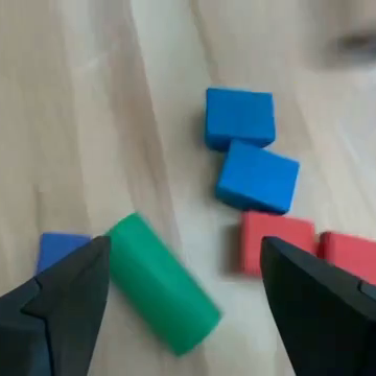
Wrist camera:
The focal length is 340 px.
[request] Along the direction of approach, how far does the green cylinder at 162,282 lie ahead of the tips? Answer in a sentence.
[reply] The forward offset of the green cylinder at 162,282 from the gripper's fingertips along the gripper's axis is 29mm.
